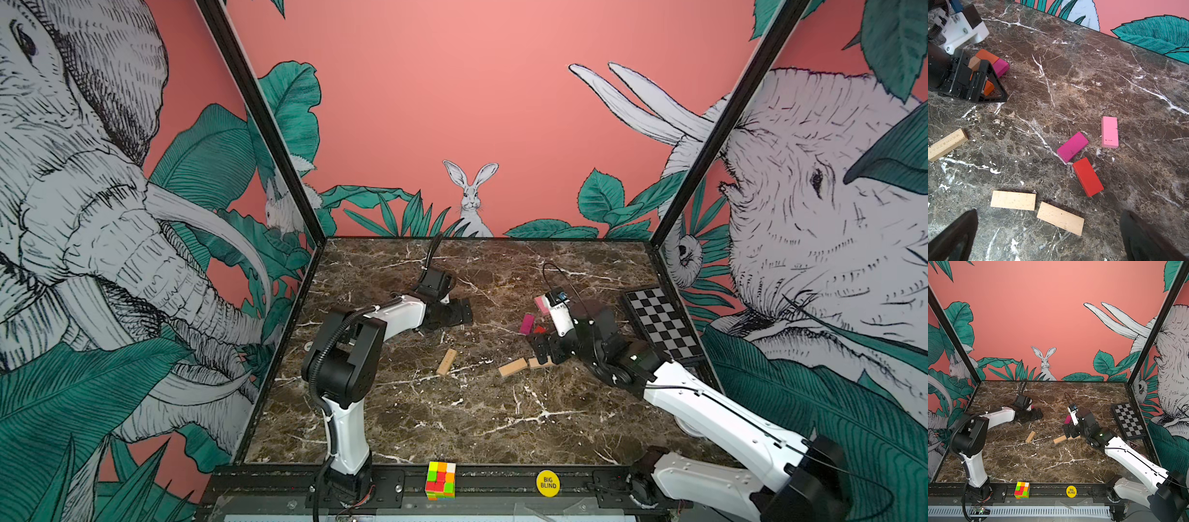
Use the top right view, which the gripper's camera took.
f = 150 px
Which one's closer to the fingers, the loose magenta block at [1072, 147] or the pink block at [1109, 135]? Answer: loose magenta block
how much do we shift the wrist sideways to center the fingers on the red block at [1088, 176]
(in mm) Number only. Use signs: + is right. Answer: 72
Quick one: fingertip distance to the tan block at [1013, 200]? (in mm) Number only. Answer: 174
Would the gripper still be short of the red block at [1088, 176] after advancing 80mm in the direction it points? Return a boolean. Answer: true
